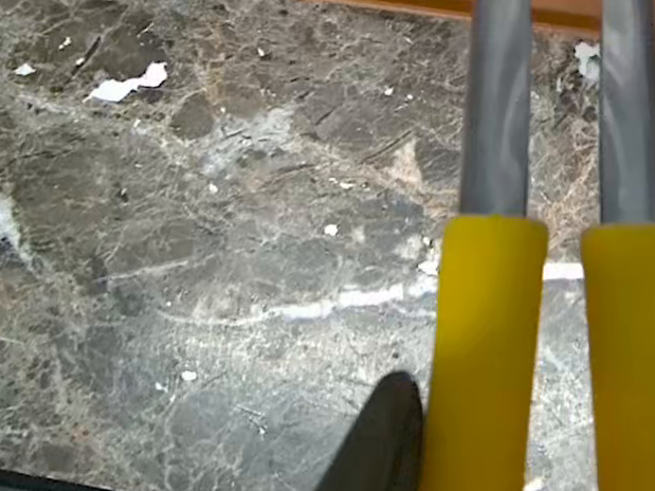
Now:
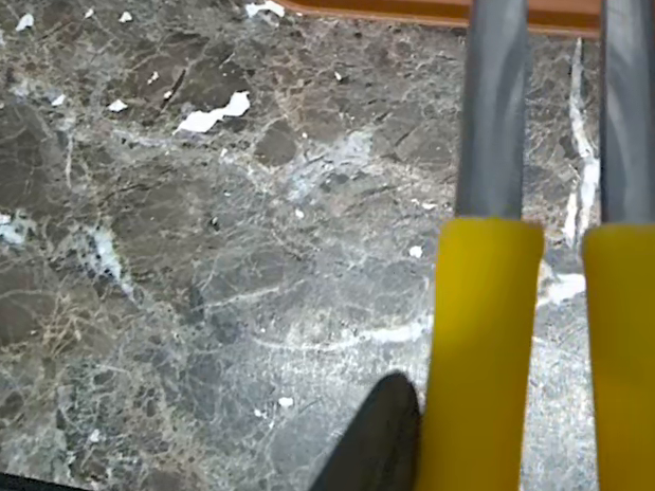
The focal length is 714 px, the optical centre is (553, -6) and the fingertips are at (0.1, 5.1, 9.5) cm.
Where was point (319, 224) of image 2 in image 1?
[233, 199]
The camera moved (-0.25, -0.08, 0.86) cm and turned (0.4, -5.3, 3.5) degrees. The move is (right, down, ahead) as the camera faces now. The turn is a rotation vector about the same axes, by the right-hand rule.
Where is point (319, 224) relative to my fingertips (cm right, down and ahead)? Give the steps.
In image 1: (233, 199)
Lens distortion: small, but non-square pixels can throw off triangulation
Depth ≈ 27.4 cm
Right of the camera ≈ -9.0 cm
Down from the camera ≈ 8.3 cm
From the fingertips = (right, down, depth) - fingertips = (-9.0, 8.3, 27.4) - (0.1, 5.1, 9.5) = (-9.1, 3.2, 17.9) cm
If I closed now, would that point be between the fingertips? no
